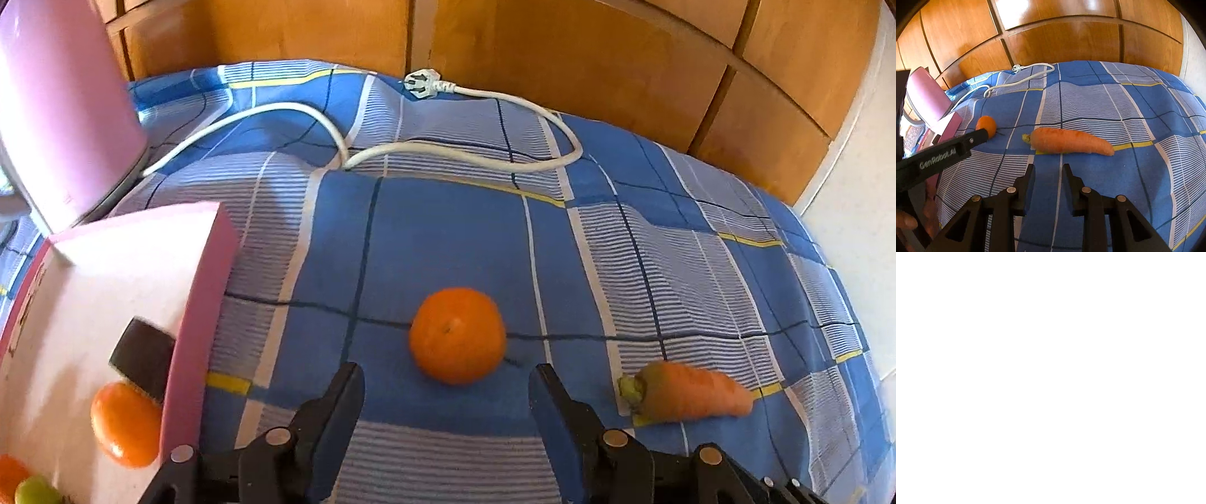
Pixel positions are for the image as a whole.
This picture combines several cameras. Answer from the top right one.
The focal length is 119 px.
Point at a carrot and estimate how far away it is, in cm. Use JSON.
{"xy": [1070, 140], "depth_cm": 12.2}
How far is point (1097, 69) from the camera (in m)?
0.262
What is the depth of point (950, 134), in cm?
19.9
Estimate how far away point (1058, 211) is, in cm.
9.7
